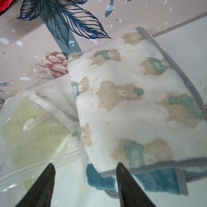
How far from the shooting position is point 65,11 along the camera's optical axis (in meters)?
0.417

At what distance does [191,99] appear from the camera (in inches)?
8.22

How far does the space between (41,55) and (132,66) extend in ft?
1.520

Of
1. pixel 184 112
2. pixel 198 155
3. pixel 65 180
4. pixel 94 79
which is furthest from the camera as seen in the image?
pixel 65 180

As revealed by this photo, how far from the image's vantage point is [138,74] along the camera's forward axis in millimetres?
263

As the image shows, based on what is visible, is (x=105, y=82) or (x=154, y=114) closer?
(x=154, y=114)

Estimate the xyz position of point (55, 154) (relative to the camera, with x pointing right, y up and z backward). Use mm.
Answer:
(-152, -151, -350)

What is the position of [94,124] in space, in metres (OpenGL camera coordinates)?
(-0.019, -0.037, -0.223)

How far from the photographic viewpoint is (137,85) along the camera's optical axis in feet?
0.803

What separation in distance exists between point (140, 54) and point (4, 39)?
555 millimetres

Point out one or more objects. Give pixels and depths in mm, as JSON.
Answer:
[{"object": "folded bear-print blanket", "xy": [141, 111], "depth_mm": 208}]

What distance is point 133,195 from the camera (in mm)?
68

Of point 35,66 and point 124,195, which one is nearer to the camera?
point 124,195

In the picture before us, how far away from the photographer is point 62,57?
55.3cm

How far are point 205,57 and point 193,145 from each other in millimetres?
339

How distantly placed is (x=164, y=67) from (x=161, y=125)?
4.91 inches

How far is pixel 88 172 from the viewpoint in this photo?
24.2 cm

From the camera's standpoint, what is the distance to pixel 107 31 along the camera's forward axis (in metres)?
0.504
